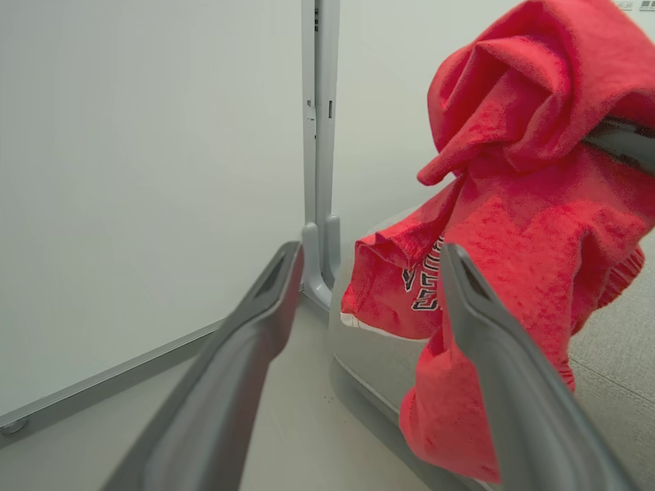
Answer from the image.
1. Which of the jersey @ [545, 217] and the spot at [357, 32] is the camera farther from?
spot at [357, 32]
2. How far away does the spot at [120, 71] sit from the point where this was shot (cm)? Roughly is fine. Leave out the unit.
47
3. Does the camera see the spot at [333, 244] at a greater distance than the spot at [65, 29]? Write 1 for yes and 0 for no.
1
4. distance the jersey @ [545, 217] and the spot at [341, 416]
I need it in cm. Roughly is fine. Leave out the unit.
60
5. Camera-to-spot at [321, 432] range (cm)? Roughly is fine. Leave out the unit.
60
